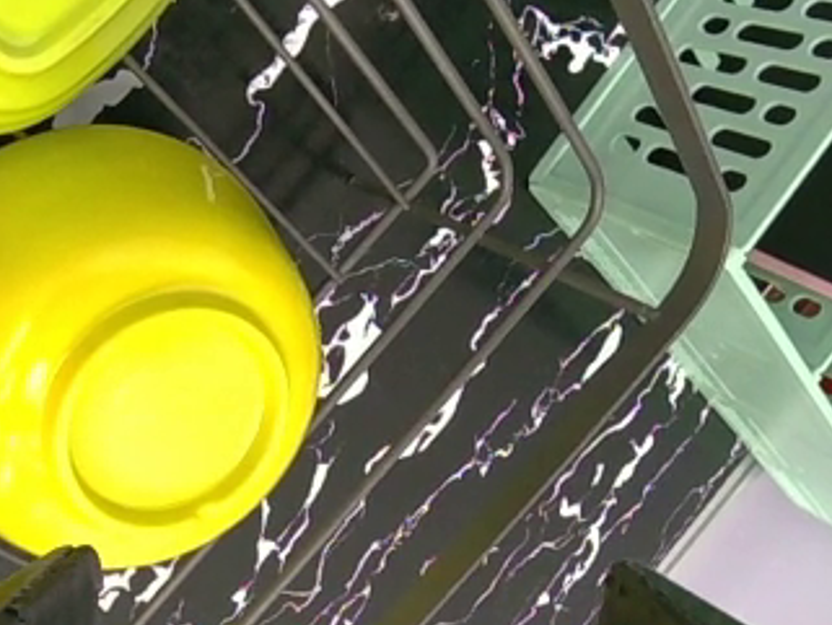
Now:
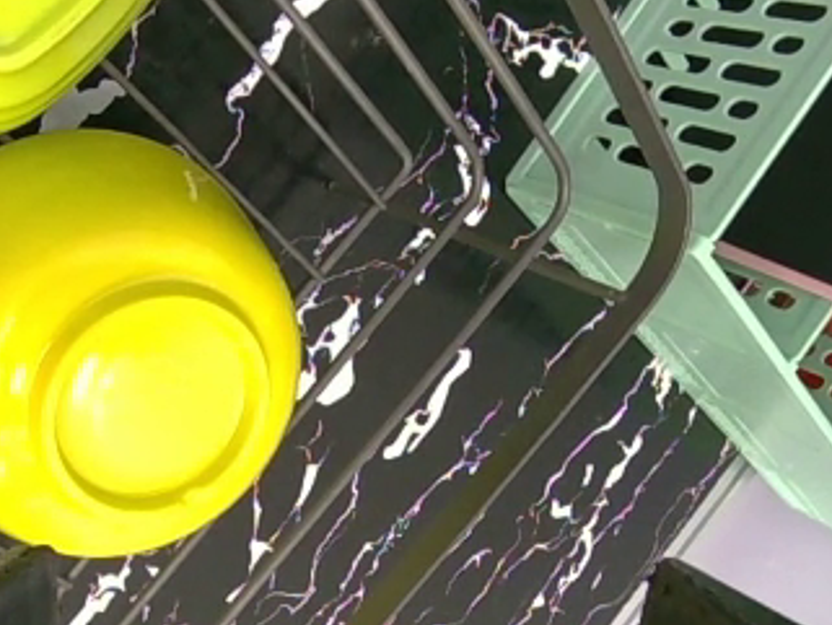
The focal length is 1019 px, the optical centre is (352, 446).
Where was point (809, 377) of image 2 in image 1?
[830, 383]
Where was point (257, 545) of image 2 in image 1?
[265, 545]
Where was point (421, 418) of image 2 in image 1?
[434, 419]
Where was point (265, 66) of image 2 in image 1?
[288, 58]
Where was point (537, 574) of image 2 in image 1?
[543, 572]
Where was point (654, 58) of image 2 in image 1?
[686, 56]
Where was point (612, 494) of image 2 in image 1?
[622, 492]
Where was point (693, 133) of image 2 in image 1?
[726, 137]
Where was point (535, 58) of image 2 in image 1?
[564, 52]
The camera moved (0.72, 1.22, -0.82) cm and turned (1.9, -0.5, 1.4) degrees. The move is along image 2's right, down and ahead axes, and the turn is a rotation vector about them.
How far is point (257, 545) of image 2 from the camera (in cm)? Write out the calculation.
Match in image 1: (265, 545)
Lens distortion: small
Corrected for the turn = (265, 545) rotated by (-1.9, 0.5, -1.4) degrees = (277, 581)
Parallax in y = 581 - 545 = 36 px
Pixels from centre = 581 - 446 = 135 px
Depth = (focal length * move down - pixels from centre * move ahead) / parallax = (1019 * 1.22 - 135 * (-0.82)) / 36 = (1243.18 - (-110.7)) / 36 = 1353.88 / 36 = 37.6 cm
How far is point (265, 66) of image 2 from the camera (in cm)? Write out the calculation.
Match in image 1: (288, 58)
Lens distortion: small
Corrected for the turn = (288, 58) rotated by (-1.9, 0.5, -1.4) degrees = (289, 98)
Parallax in y = 98 - 66 = 32 px
Pixels from centre = 98 - 446 = -348 px
Depth = (focal length * move down - pixels from centre * move ahead) / parallax = (1019 * 1.22 - (-348) * (-0.82)) / 32 = (1243.18 - 285.36) / 32 = 957.82 / 32 = 29.9 cm
